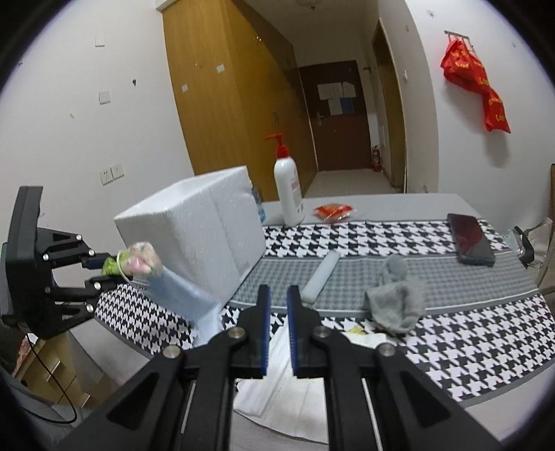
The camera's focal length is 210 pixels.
the surface at 301,129 depth value: 283.6 centimetres.
point-to-point distance the surface at 99,228–the surface at 409,95: 234.6 centimetres.
the surface at 320,206 camera depth: 52.7 centimetres.
which farther the surface at 234,304 vs the surface at 99,228: The surface at 99,228.
